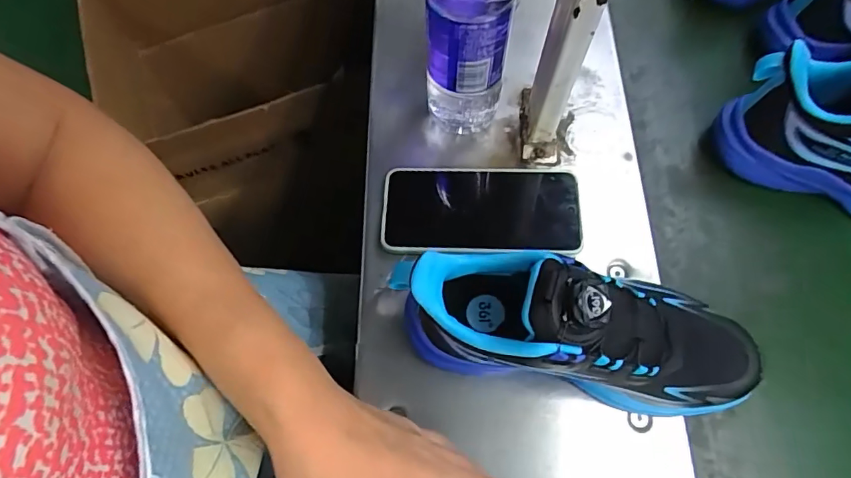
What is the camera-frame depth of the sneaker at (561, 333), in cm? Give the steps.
Edge pixels: (408, 288), (761, 371)
True span across the line of sight ≈ 23.4 cm
Apparent span = sqrt((761 - 408)^2 + (371 - 288)^2) = 363 px
Focal length ≈ 490 px
Distance = focal length * true span / apparent span = 490 * 23.4 / 363 = 31.6 cm
